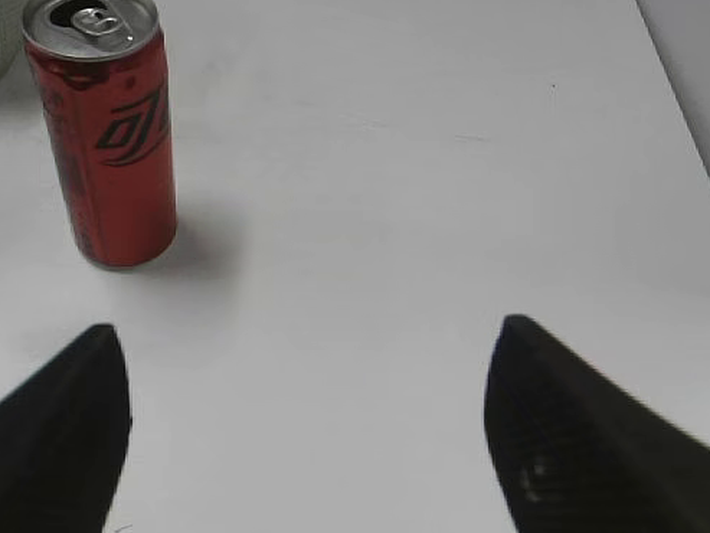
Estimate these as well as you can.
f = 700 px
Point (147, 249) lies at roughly 36.8cm from the camera.
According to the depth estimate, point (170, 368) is 34.1cm from the camera.
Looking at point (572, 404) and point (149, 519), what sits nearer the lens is point (572, 404).
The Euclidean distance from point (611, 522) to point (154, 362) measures 28.7cm.
